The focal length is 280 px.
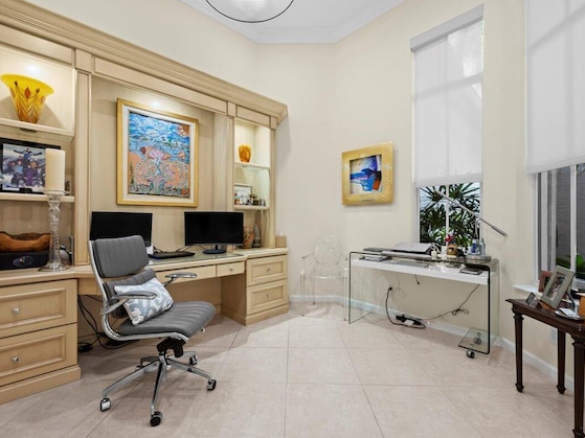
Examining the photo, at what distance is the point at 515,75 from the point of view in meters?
2.56

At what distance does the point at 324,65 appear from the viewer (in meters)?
4.10

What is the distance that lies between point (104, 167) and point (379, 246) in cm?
317

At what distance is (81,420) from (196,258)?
1.50 m

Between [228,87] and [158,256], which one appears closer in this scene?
[158,256]

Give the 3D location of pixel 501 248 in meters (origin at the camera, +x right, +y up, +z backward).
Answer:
(1.94, -0.27, -2.70)

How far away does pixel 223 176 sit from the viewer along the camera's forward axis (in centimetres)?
346

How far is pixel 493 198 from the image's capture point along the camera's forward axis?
274 centimetres

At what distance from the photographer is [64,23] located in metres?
2.18

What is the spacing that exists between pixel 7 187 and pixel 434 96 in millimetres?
4053

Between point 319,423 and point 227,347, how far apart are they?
1.22 meters

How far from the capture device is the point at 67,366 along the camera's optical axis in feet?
6.58

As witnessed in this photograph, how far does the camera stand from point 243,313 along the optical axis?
10.5ft

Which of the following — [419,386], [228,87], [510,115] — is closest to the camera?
[419,386]

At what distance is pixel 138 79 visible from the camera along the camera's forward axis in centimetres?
270

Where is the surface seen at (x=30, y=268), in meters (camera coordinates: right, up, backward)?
(-1.96, -0.37, -2.08)

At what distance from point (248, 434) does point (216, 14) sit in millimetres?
4297

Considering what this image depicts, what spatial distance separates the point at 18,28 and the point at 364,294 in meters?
4.22

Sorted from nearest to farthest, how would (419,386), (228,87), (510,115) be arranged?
(419,386)
(510,115)
(228,87)

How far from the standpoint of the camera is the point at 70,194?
7.66 ft

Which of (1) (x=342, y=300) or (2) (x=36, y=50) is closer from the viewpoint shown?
(2) (x=36, y=50)

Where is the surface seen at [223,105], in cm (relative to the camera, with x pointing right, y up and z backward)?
(-83, 136, -337)

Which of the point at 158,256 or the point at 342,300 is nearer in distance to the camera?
the point at 158,256
